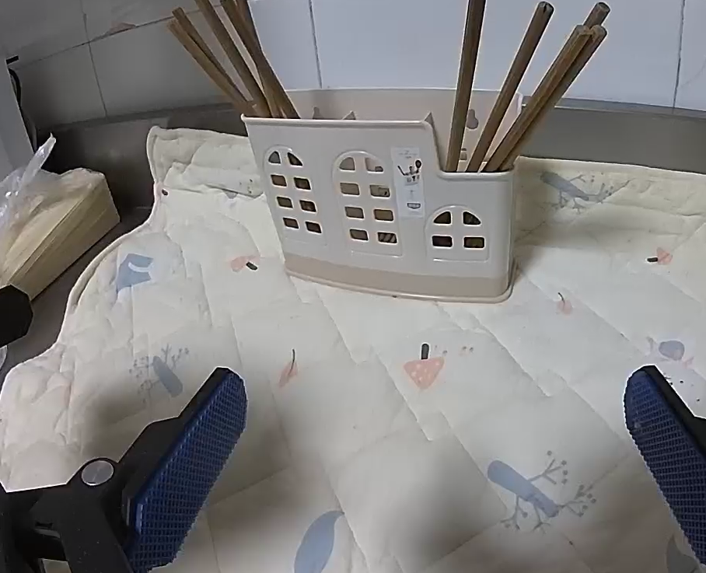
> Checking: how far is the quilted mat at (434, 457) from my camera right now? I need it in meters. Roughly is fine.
0.26
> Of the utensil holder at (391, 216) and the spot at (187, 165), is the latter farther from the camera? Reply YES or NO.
YES
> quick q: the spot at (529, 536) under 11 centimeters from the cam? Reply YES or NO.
NO
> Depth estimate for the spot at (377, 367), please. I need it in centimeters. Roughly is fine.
32
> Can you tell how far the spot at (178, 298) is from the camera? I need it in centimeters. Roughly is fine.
41
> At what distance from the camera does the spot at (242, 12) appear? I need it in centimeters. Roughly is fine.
25
